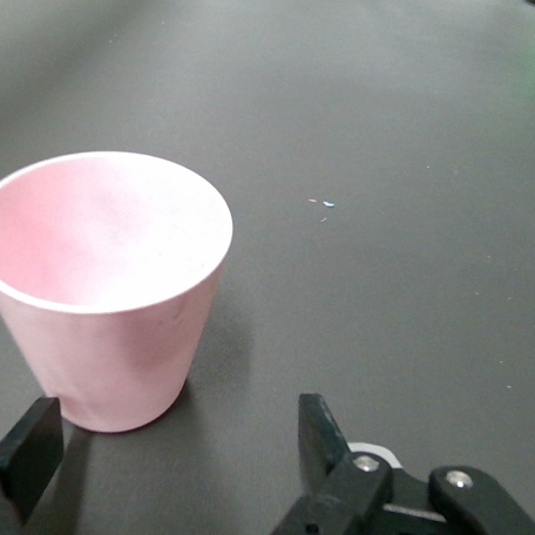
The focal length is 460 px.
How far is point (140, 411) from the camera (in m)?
0.16
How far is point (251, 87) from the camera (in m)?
0.44
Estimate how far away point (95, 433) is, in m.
0.17
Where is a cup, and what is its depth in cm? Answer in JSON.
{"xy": [106, 284], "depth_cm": 19.2}
